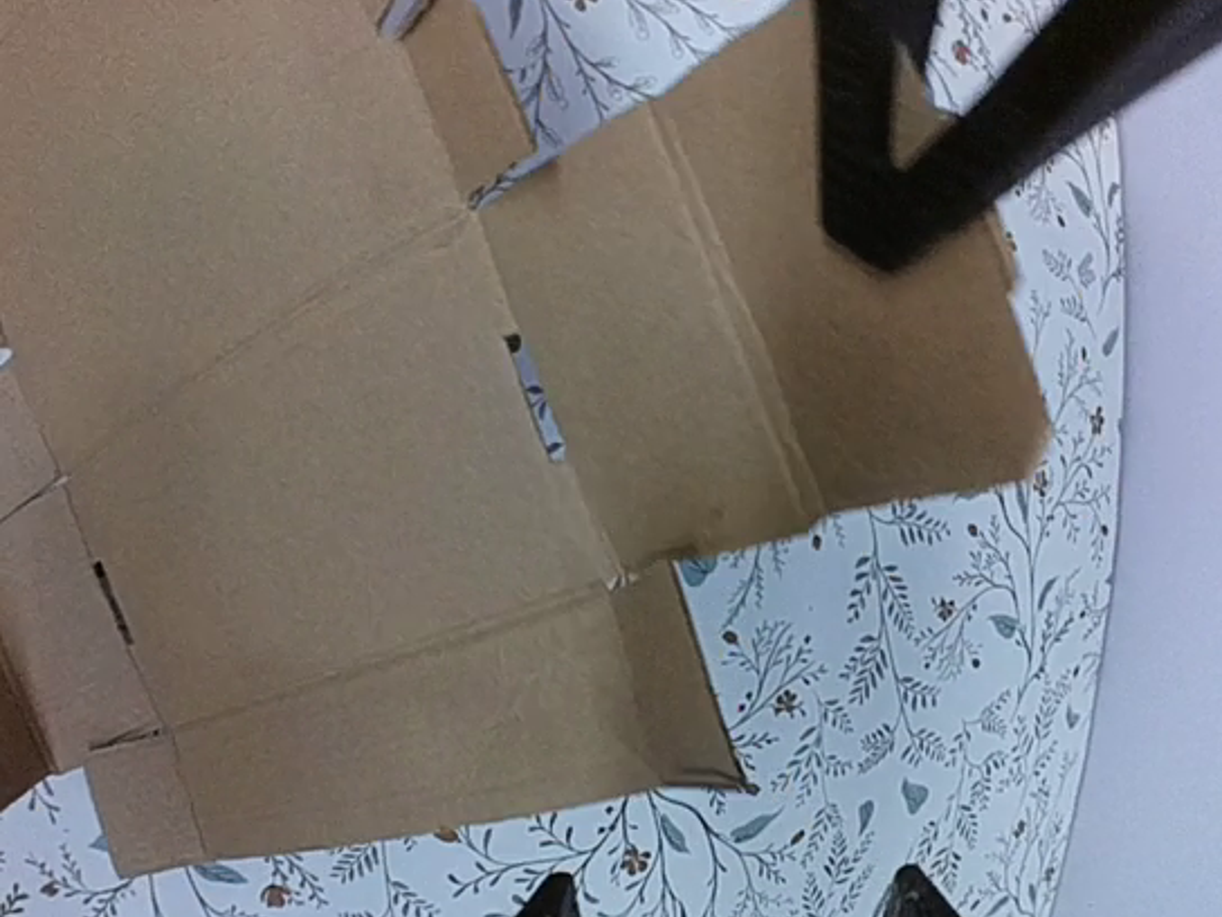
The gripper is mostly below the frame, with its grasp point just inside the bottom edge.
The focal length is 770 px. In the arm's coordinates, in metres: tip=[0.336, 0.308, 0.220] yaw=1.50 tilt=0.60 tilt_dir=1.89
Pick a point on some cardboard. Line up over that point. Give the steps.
Cardboard: at (317, 605)
Spot straight below the gripper: (512, 670)
Gap right in the image ~ -0.041 m
Gap up in the image ~ 0.011 m
Image right, in the arm's axes = (cos(yaw), sin(yaw)) = (cos(1.50), sin(1.50)) = (0.071, 0.997)
Image up, in the arm's axes = (-sin(yaw), cos(yaw)) = (-0.997, 0.071)
Move = gap right * image right + gap up * image up = -0.041 * (0.071, 0.997) + 0.011 * (-0.997, 0.071) = (-0.014, -0.040) m
Goal = tip + move = (0.336, 0.308) + (-0.014, -0.040) = (0.322, 0.268) m
Distance to move = sqrt((-0.014)**2 + (-0.040)**2) = 0.042 m
Lined up to begin with (within 0.02 m)? 0.042 >= 0.02, so no
